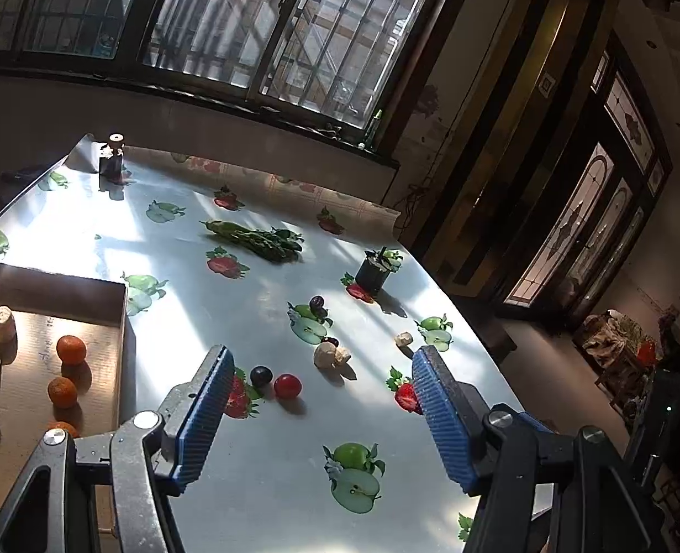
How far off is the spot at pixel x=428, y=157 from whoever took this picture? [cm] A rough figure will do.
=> 164 cm
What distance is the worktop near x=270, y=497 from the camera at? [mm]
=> 276 mm
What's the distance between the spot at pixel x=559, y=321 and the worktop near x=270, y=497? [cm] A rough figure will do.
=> 411 cm
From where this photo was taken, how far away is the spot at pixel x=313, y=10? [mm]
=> 1151 mm
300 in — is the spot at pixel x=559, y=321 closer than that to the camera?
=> yes
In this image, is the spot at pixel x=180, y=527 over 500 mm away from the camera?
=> no
